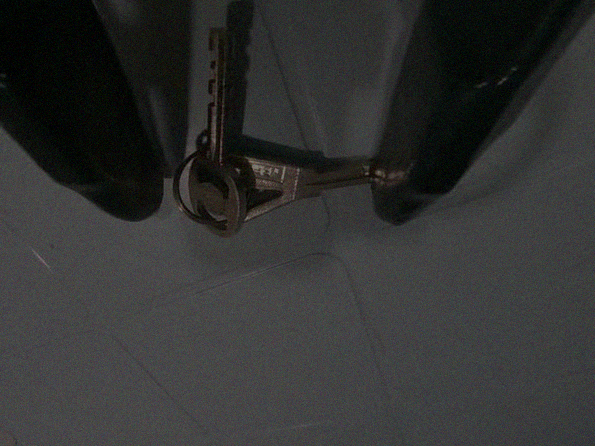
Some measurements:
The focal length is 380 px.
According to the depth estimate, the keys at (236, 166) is 99 millimetres from the camera.
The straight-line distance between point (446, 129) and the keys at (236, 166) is 55 millimetres.
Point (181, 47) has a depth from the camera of 89 millimetres.
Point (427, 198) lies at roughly 82 millimetres from the camera.
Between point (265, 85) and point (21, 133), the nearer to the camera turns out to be point (21, 133).
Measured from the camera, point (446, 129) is 63 millimetres away.
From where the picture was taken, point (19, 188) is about 116 millimetres away.
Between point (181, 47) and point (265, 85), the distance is 21 millimetres.
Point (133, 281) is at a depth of 137 millimetres.
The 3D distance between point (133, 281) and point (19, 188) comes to 46 millimetres.
